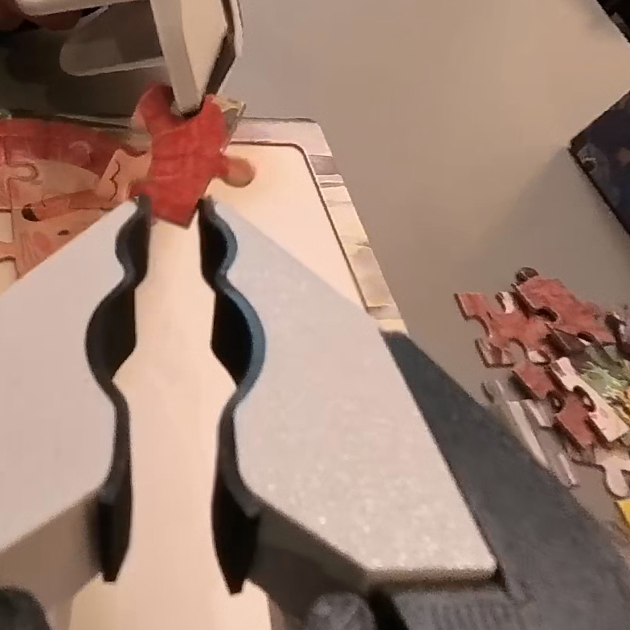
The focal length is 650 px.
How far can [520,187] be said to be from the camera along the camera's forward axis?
0.33m

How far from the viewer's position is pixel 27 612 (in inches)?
2.24

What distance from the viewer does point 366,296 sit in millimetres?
254

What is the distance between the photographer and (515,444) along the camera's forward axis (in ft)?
0.28

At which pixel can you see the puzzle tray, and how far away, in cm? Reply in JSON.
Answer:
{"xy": [346, 206], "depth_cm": 27.4}

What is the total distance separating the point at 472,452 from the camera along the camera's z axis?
8.3cm

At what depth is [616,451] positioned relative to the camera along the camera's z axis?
0.27 m

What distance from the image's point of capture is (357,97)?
0.32 metres
